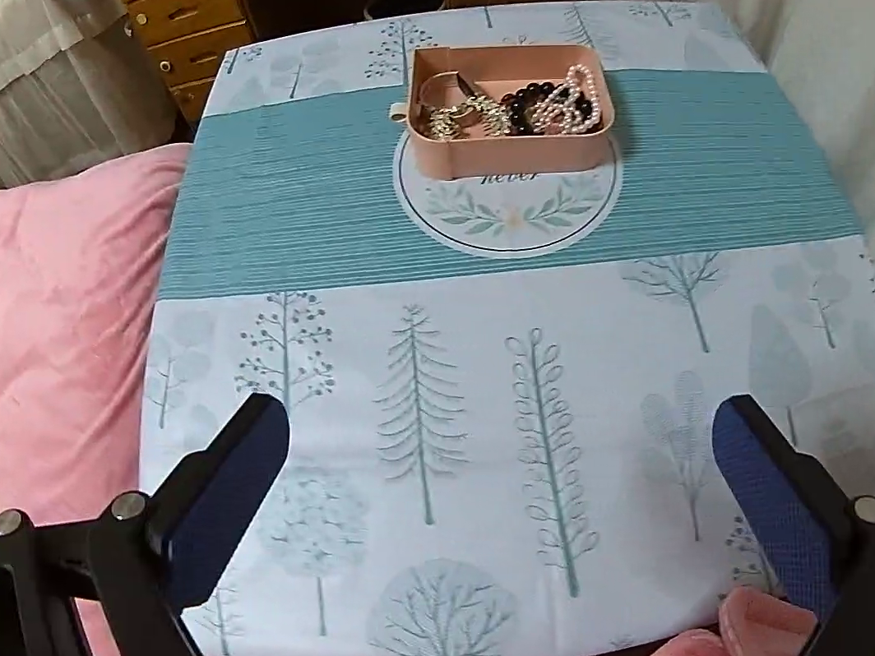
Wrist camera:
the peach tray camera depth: 48.3 centimeters
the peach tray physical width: 18.4 centimeters
